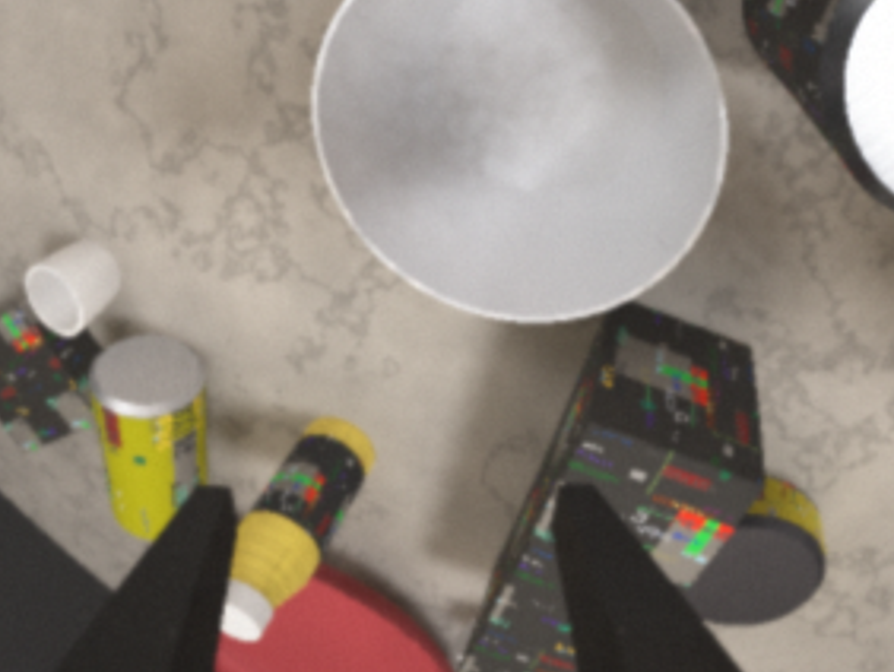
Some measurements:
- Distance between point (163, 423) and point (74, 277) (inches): 3.7
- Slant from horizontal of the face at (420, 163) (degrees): 74
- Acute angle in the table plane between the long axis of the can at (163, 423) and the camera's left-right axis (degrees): 76
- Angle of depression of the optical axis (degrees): 53
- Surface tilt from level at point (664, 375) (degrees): 90
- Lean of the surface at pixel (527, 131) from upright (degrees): 90
